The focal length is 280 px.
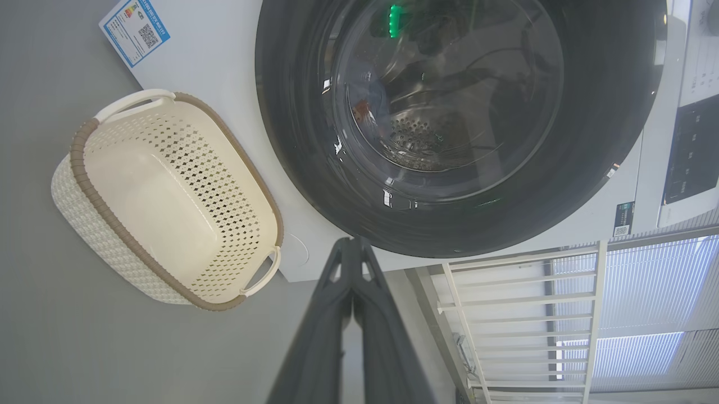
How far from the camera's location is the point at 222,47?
0.371 m

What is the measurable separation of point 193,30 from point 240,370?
54.9 centimetres

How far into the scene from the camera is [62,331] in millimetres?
289

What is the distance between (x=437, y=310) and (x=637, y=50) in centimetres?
172.7

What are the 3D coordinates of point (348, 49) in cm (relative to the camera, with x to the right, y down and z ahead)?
(-1.4, -19.1, 35.8)

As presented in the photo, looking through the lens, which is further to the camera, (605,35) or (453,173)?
(453,173)

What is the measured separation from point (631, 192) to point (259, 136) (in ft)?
1.810

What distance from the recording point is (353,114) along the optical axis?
0.407 m

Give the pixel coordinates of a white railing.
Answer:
(524,302)

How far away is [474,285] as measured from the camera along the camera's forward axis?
64.22 inches

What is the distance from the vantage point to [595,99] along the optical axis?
0.986 feet

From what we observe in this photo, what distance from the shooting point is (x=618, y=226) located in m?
0.403

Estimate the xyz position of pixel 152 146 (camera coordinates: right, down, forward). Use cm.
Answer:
(-32.9, -7.8, 43.0)

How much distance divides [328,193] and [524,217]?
0.285 m

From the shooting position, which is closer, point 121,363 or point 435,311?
point 121,363

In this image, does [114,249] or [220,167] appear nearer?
[114,249]

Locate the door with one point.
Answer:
(292, 141)

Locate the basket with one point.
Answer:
(163,196)

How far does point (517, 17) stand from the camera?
30.0cm

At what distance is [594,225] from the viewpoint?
1.342ft
